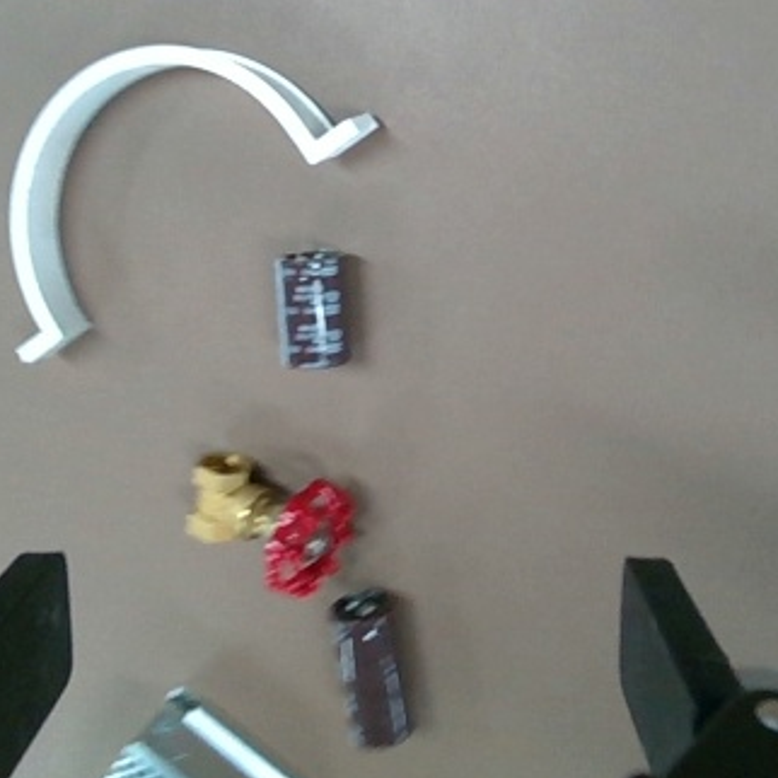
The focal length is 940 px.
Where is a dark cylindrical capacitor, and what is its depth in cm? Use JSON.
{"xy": [373, 668], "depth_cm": 40.7}
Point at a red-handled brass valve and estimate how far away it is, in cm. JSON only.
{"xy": [281, 527], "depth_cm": 38.7}
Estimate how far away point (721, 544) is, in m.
0.383
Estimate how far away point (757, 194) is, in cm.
35.9
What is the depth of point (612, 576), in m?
0.397
